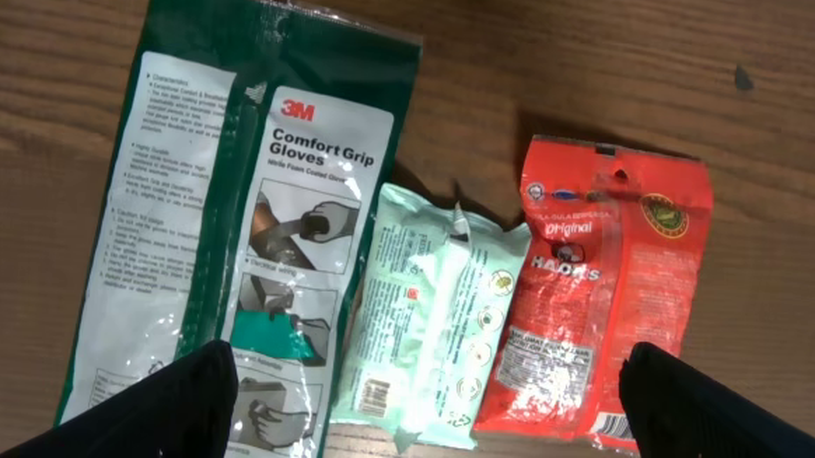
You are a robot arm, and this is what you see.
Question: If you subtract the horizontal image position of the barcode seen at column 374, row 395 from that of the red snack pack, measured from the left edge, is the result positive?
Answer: yes

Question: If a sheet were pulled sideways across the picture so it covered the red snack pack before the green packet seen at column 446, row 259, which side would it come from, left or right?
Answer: right

